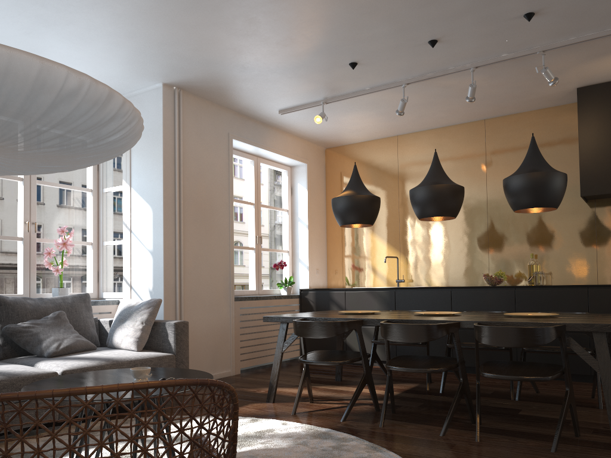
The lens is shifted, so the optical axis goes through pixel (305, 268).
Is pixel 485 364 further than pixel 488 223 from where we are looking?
No

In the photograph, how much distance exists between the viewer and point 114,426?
1043 mm

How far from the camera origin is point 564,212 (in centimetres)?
554

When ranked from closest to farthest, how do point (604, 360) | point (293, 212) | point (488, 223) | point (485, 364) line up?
point (604, 360)
point (485, 364)
point (488, 223)
point (293, 212)

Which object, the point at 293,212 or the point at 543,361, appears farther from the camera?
the point at 293,212

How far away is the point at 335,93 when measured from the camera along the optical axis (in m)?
5.14

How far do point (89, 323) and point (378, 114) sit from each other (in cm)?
366

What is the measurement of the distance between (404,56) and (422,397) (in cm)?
279

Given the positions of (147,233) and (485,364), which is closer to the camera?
(485,364)

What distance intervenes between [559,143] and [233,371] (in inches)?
165

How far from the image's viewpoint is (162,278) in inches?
188

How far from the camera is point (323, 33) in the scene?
393cm

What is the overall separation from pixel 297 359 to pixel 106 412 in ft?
18.6

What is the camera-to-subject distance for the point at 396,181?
660cm

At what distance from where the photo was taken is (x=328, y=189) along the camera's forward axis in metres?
7.15

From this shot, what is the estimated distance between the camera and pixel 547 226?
5.62 m

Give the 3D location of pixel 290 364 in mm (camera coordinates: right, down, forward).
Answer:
(-178, 1127, 6189)

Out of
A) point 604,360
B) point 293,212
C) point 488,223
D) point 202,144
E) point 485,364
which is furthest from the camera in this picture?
point 293,212

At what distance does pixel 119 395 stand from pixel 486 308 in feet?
13.2

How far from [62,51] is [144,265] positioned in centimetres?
189

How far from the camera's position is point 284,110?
5.57 meters

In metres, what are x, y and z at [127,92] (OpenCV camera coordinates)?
(-1.69, -1.68, 5.02)

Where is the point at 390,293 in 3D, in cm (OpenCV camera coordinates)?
(94, 27, 585)
